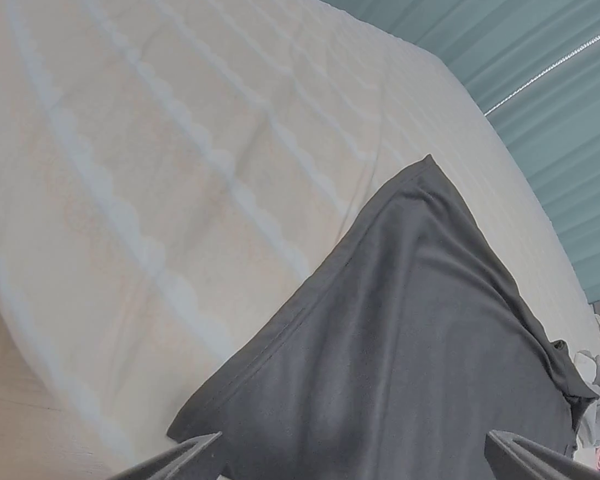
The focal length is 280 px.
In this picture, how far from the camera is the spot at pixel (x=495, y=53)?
110.9 centimeters.
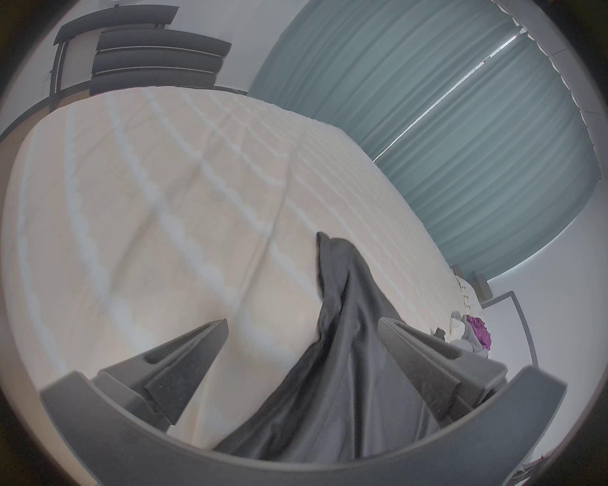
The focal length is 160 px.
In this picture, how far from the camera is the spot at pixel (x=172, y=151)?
15.2 centimeters.
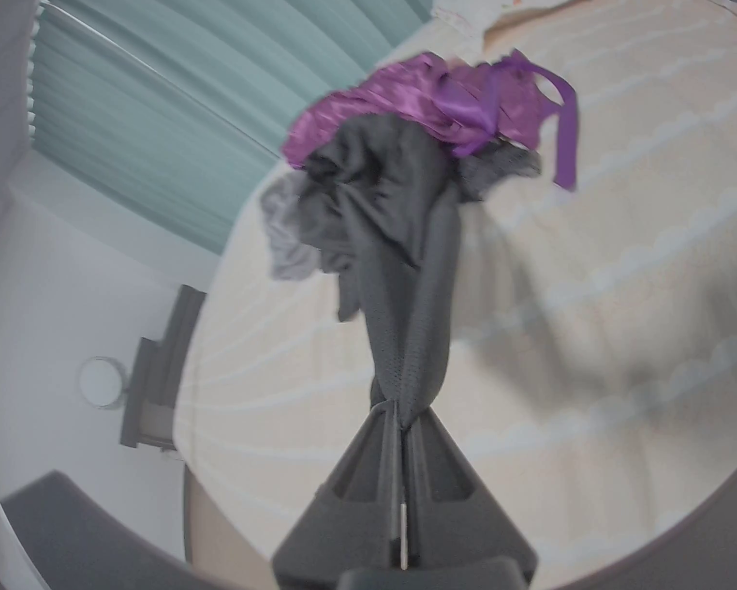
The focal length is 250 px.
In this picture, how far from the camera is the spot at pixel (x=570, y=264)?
13.3 centimeters.
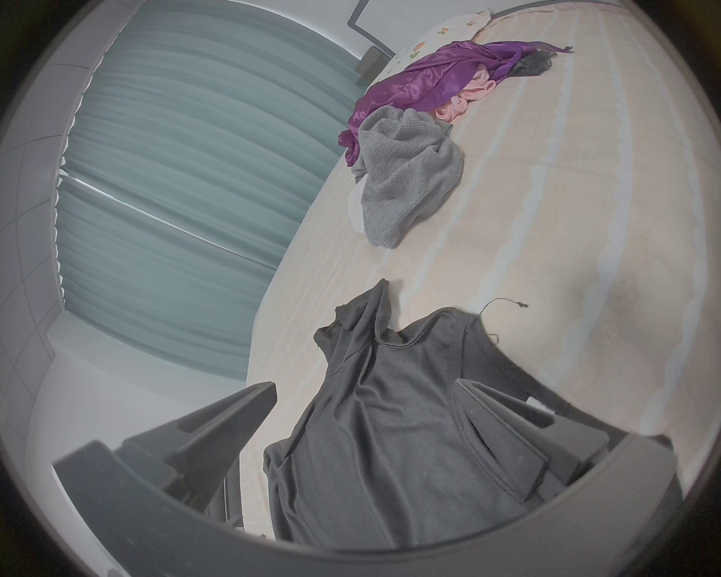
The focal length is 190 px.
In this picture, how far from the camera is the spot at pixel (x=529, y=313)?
11.0 centimeters.
